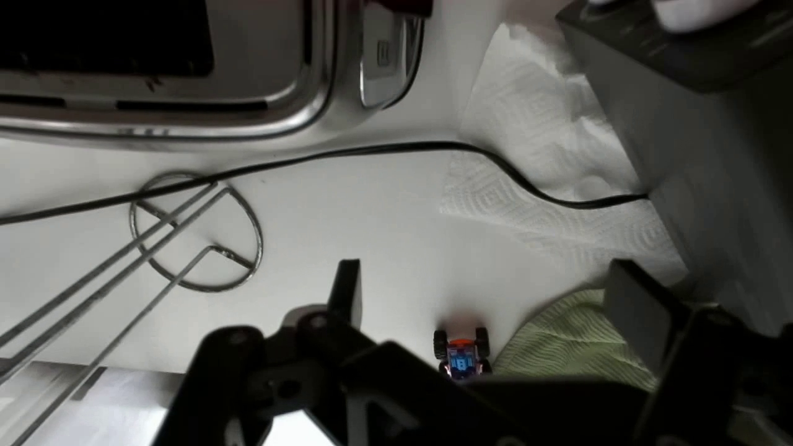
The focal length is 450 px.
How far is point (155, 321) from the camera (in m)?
0.496
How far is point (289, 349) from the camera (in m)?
0.113
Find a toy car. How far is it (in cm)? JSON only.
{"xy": [463, 354], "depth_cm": 43.2}
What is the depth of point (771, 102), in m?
0.144
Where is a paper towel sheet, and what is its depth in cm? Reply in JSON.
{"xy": [533, 116], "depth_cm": 35.2}
